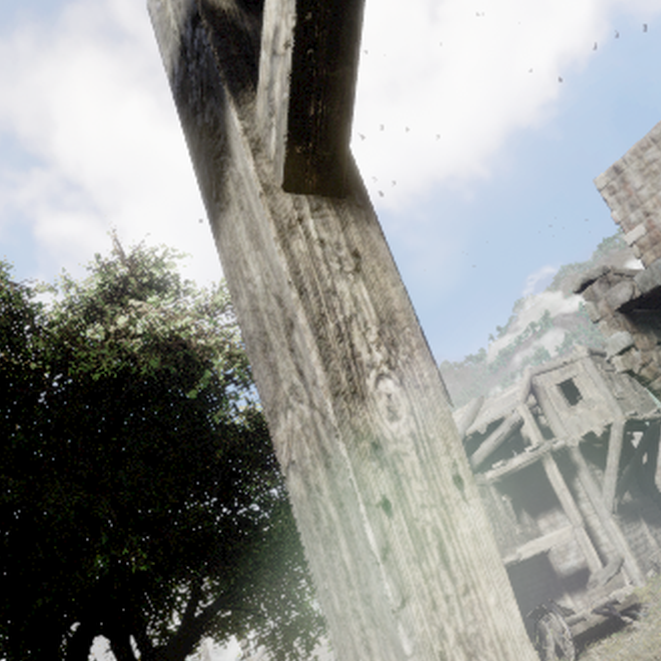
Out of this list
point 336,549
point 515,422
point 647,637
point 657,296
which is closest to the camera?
point 336,549

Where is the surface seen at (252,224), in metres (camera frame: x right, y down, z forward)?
(-0.16, -0.23, 1.43)

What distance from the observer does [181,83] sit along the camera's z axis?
5.80ft

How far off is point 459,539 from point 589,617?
15421 mm

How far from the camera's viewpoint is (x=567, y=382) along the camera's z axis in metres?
25.4

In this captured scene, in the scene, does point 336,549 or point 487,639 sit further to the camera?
point 336,549

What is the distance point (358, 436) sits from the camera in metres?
1.18

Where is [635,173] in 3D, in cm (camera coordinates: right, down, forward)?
(906, -464, 1783)

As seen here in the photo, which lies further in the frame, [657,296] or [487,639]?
[657,296]

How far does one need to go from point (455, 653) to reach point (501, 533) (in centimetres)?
2166

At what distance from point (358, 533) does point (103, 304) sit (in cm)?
1172

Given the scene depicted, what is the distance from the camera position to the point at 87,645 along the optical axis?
10532 millimetres

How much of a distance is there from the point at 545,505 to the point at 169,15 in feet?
77.9

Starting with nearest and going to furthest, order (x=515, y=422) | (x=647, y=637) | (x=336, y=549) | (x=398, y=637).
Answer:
(x=398, y=637) < (x=336, y=549) < (x=647, y=637) < (x=515, y=422)

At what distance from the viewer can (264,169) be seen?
1.43 m

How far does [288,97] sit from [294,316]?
457 millimetres

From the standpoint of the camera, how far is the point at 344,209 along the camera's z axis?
1.48m

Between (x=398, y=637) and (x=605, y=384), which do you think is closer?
(x=398, y=637)

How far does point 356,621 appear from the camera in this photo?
116cm

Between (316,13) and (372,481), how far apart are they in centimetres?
93

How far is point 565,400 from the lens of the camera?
23.0 m

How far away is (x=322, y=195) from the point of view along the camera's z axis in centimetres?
147

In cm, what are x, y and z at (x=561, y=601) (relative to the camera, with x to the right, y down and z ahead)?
(828, 967, 2198)
